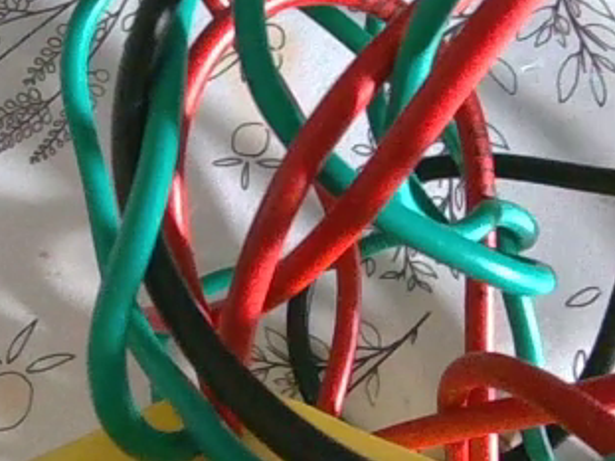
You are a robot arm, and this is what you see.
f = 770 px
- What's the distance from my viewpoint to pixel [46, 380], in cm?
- 10.9 cm
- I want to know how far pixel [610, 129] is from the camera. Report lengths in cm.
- 11.9 cm
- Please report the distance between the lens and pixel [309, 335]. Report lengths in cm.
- 11.2 cm
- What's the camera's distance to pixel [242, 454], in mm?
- 63 mm
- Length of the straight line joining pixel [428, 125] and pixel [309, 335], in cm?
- 5.5 cm
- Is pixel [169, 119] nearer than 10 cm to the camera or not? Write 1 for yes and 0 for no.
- 1
